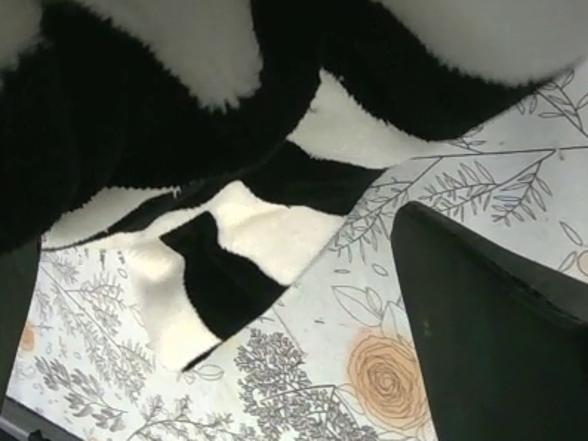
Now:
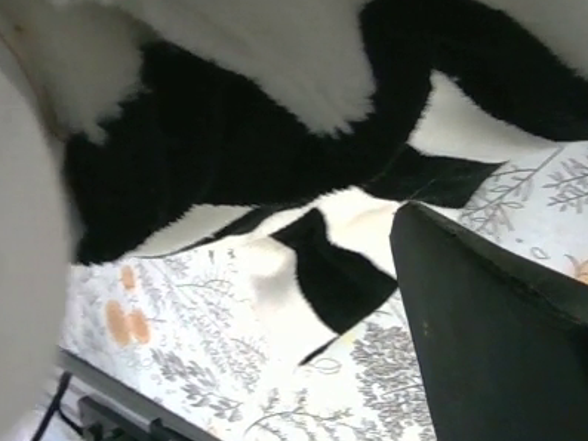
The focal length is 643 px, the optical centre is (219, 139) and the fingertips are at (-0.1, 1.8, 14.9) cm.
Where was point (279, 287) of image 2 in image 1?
[166, 293]
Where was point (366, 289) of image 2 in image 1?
[251, 294]
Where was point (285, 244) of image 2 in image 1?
[174, 249]
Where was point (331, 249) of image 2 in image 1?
[220, 253]
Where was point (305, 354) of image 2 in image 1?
[189, 360]
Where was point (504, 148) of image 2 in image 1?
[384, 152]
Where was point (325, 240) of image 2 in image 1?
[214, 244]
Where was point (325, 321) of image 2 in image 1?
[209, 327]
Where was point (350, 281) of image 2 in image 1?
[236, 287]
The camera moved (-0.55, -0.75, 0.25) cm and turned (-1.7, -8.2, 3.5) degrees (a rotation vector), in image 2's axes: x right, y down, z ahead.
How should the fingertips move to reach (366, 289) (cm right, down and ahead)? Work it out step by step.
Same point in image 1: (251, 294)
Lens distortion: small
With the camera's turn undone = (251, 294) rotated by (1.7, 8.2, -3.5) degrees = (353, 272)
Parallax in y = 272 - 289 = -17 px
Pixels from centre = 272 - 139 = 133 px
Depth = (focal length · move down - pixels from centre · move ahead) / parallax = (643 · (-0.75) - 133 · 0.25) / (-17) = (-482.25 - 33.25) / (-17) = -515.5 / (-17) = 30.3 cm
Right of the camera = (x - centre x) · depth / focal length = (366 - 219) · 30.3 / 643 = 6.9 cm
Down from the camera = (y - centre y) · depth / focal length = (289 - 139) · 30.3 / 643 = 7.1 cm
From the fingertips = (right, down, depth) - fingertips = (6.9, 7.1, 30.3) - (-0.1, 1.8, 14.9) = (7.0, 5.3, 15.4) cm
Would the fingertips close on that exact spot? no
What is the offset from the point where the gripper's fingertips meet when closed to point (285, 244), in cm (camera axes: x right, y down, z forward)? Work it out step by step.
Same point in image 1: (174, 249)
Lens distortion: small
With the camera's turn undone = (174, 249) rotated by (1.7, 8.2, -3.5) degrees = (272, 229)
Parallax in y = 229 - 244 = -15 px
Pixels from centre = 229 - 139 = 90 px
Depth = (focal length · move down - pixels from centre · move ahead) / parallax = (643 · (-0.75) - 90 · 0.25) / (-15) = (-482.25 - 22.5) / (-15) = -504.75 / (-15) = 33.6 cm
Right of the camera = (x - centre x) · depth / focal length = (285 - 219) · 33.6 / 643 = 3.4 cm
Down from the camera = (y - centre y) · depth / focal length = (244 - 139) · 33.6 / 643 = 5.5 cm
From the fingertips = (right, down, depth) - fingertips = (3.4, 5.5, 33.6) - (-0.1, 1.8, 14.9) = (3.5, 3.7, 18.7) cm
Would the fingertips close on that exact spot? no
